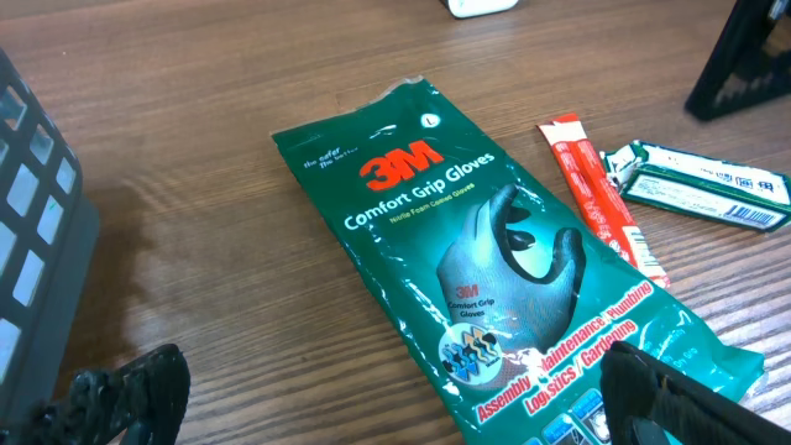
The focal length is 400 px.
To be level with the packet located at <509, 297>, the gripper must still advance 11 cm.
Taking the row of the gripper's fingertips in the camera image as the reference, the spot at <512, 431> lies below it.
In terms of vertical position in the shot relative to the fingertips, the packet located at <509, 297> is further up.
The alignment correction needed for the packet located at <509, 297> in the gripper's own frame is 6 cm right and 6 cm down.
